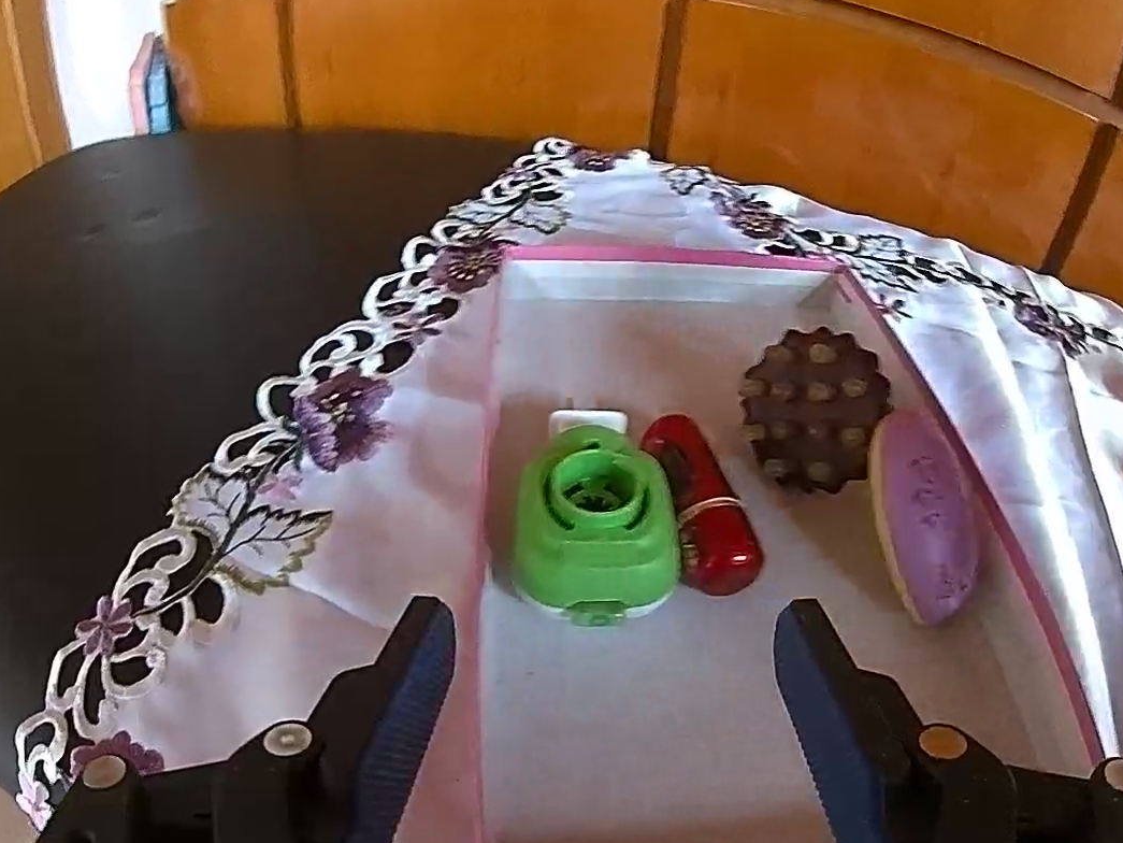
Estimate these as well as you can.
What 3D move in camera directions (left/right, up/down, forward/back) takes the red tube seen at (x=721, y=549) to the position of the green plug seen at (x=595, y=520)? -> Left by 4.0 centimeters, then up by 1.2 centimeters, then back by 1.6 centimeters
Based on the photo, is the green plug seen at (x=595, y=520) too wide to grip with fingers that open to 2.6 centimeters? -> Yes
